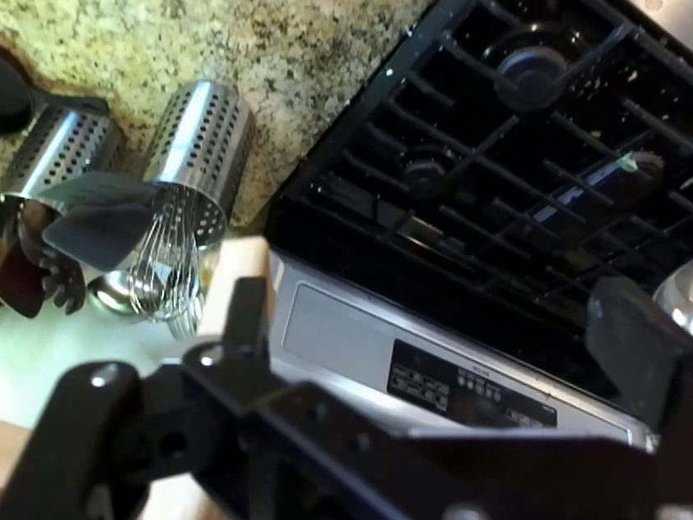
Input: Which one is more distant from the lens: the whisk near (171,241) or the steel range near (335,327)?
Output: The steel range, by depth.
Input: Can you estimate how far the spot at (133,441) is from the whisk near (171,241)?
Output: approx 628 millimetres
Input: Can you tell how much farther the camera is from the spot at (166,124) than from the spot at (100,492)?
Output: by 644 millimetres
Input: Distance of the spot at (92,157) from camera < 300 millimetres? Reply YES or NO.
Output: NO.
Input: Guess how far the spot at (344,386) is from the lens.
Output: Maybe 789 millimetres.
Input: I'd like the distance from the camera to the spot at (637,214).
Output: 852 millimetres, roughly.
